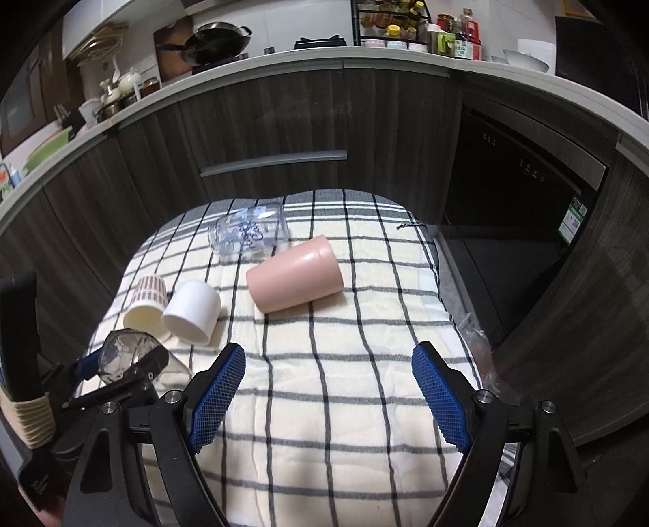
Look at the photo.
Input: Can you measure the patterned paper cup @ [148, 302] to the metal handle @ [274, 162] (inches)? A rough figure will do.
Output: 29 inches
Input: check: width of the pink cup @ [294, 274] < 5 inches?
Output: yes
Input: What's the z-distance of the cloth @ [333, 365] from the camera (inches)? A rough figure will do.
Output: 10 inches
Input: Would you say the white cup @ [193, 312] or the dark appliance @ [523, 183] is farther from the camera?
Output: the dark appliance
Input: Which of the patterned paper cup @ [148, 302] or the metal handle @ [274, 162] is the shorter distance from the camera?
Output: the patterned paper cup
